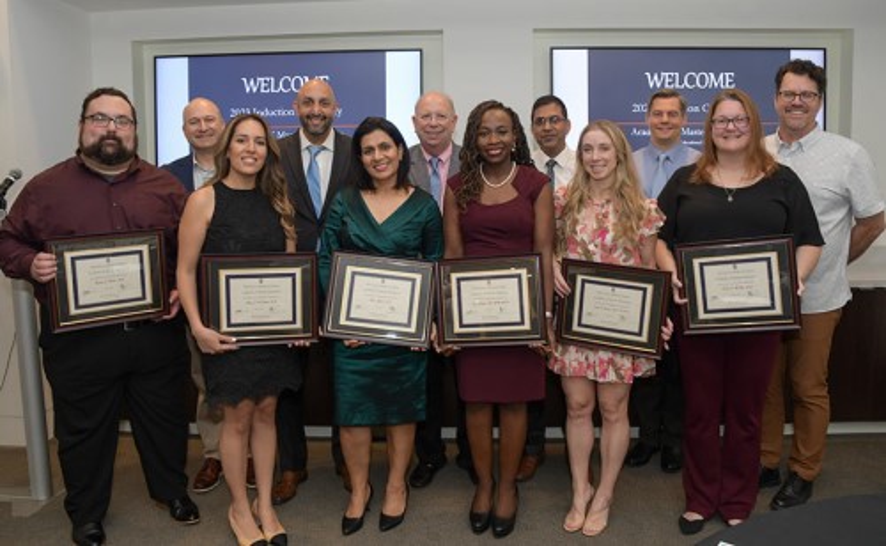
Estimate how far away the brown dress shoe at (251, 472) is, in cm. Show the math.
Opposite edges: (248, 457), (251, 489)
True size across the view ≈ 14.7 cm
Size in the image = sqrt((251 - 248)^2 + (489 - 457)^2) = 32 px
Focal length ≈ 750 px
Depth = focal length * true size / size in the image = 750 * 14.7 / 32 = 344.5 cm
